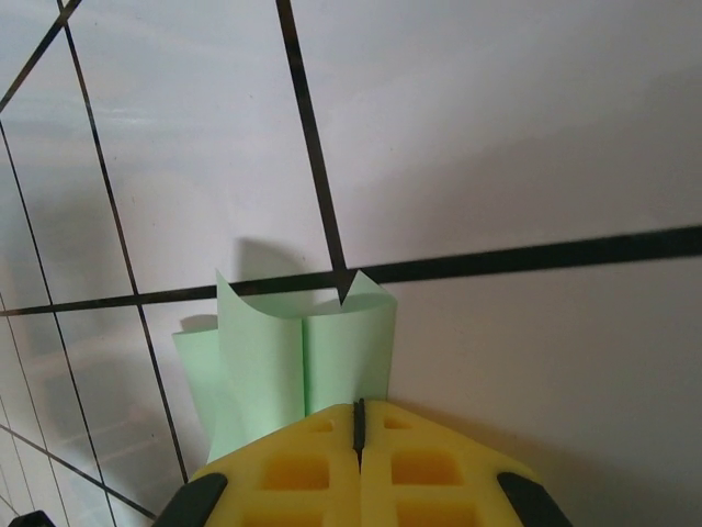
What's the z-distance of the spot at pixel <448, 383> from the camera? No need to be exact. 8 centimetres
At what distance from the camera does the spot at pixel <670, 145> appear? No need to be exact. 5 centimetres
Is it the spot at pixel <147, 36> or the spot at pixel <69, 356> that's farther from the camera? The spot at pixel <69, 356>
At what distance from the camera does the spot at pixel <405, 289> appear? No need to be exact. 8 centimetres
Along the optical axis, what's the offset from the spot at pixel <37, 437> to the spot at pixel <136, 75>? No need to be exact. -18 centimetres
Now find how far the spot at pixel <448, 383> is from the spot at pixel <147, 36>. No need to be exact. 12 centimetres
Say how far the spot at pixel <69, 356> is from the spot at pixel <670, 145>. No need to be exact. 26 centimetres
